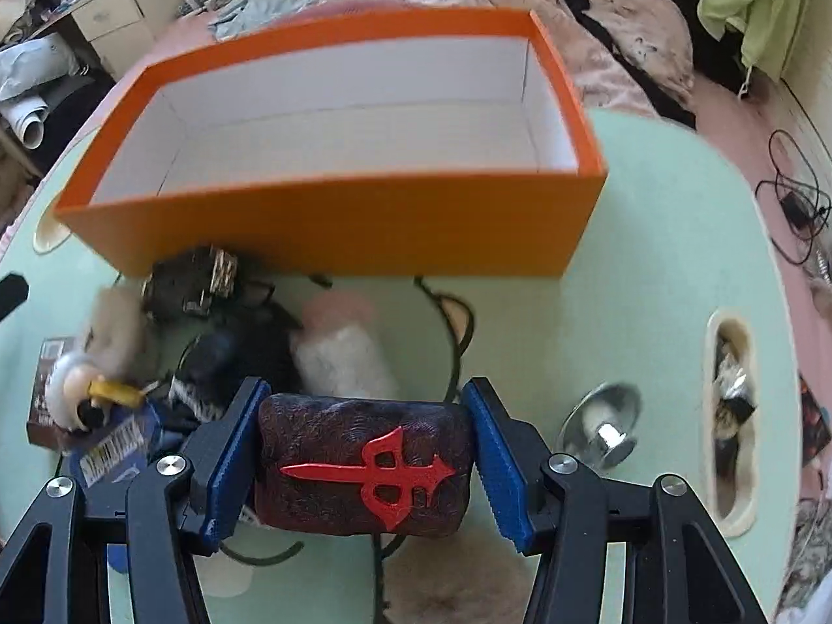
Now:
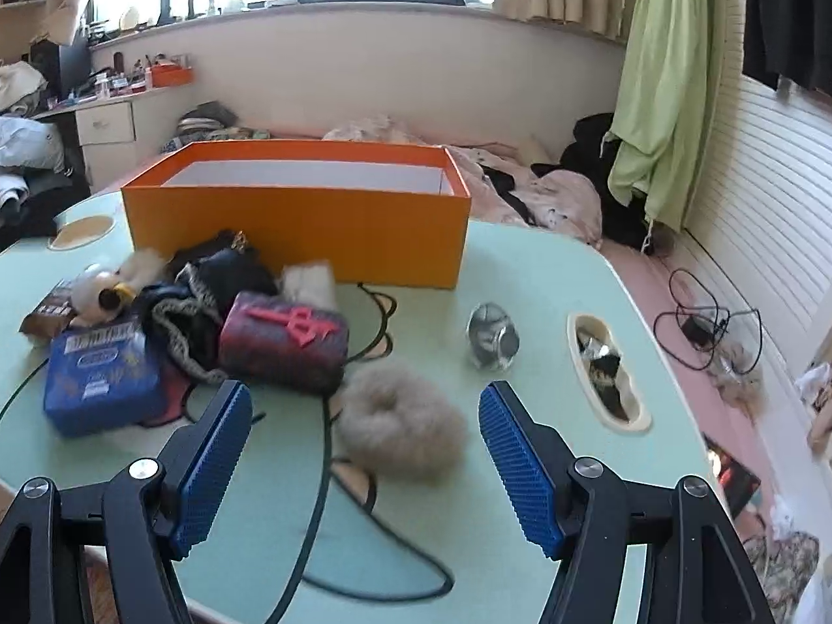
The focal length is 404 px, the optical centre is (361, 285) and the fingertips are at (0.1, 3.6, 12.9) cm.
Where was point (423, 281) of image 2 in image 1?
[517, 271]
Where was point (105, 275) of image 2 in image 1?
[75, 374]
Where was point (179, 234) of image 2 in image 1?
[151, 243]
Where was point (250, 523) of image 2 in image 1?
out of view
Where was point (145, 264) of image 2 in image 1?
[117, 313]
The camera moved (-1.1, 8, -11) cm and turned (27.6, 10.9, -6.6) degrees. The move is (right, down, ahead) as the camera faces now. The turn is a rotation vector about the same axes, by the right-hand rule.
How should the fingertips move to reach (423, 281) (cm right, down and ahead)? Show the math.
Match in image 1: (517, 271)
Lens distortion: small
Without the rotation = (517, 271) rotated by (-27.6, -10.9, 6.6) degrees = (434, 489)
Shift in y = 489 - 281 = 208 px
Pixels from centre = 489 - 285 = 204 px
Depth = (focal length · move down - pixels from centre · move ahead) / shift = (404 · 8 - 204 · (-11)) / 208 = (3232 - (-2244)) / 208 = 5476 / 208 = 26.3 cm
Right of the camera = (x - centre x) · depth / focal length = (423 - 361) · 26.3 / 404 = 4.0 cm
Down from the camera = (y - centre y) · depth / focal length = (281 - 285) · 26.3 / 404 = -0.3 cm
Offset = (right, down, depth) - fingertips = (4.0, -0.3, 26.3) - (0.1, 3.6, 12.9) = (3.9, -3.9, 13.4) cm
Between the fingers? no
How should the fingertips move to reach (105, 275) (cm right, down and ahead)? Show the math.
Match in image 1: (75, 374)
Lens distortion: noticeable, but triangulation still works here
Without the rotation = (75, 374) rotated by (-27.6, -10.9, 6.6) degrees = (-202, 613)
Shift in y = 613 - 275 = 338 px
Pixels from centre = 613 - 285 = 328 px
Depth = (focal length · move down - pixels from centre · move ahead) / shift = (404 · 8 - 328 · (-11)) / 338 = (3232 - (-3608)) / 338 = 6840 / 338 = 20.2 cm
Right of the camera ≈ -15.0 cm
Down from the camera ≈ -0.6 cm
Offset = (right, down, depth) - fingertips = (-15.0, -0.6, 20.2) - (0.1, 3.6, 12.9) = (-15.1, -4.2, 7.3) cm
Between the fingers? no
